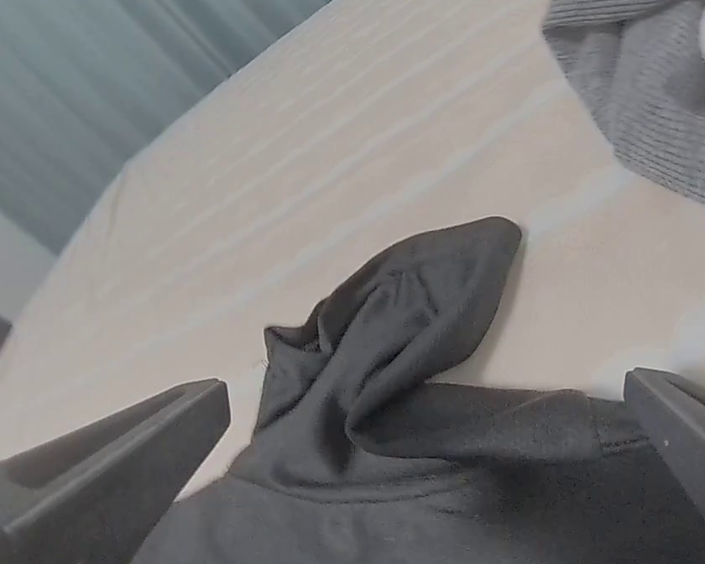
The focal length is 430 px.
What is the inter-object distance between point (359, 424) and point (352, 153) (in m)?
0.218

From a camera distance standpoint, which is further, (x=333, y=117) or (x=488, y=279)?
(x=333, y=117)

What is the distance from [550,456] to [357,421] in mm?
63

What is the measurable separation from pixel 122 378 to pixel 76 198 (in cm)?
195.4

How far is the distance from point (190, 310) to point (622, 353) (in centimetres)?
30.0

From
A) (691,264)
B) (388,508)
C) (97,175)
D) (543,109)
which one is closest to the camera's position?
(691,264)

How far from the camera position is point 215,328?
295 mm

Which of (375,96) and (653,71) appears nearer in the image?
(653,71)

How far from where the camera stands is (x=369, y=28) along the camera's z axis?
49.9 cm

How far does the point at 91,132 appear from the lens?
1591 millimetres

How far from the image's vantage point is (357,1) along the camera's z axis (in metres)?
0.674

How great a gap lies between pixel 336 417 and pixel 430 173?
138mm

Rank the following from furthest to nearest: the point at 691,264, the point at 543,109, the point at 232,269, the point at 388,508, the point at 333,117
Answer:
the point at 333,117 → the point at 232,269 → the point at 543,109 → the point at 388,508 → the point at 691,264

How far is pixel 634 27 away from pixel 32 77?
2.006 metres

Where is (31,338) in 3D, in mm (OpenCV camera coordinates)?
(-572, 128, 714)

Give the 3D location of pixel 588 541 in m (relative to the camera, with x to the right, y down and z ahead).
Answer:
(0.057, 0.070, 0.098)

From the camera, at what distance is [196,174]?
1.920 ft

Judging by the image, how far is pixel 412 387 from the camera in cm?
15.0

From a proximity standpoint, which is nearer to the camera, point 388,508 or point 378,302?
point 388,508

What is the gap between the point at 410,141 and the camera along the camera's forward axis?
0.269m

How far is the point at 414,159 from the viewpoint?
254mm

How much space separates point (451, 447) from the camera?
0.421ft

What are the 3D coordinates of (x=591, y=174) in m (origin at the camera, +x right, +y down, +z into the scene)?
(0.098, -0.041, 0.159)
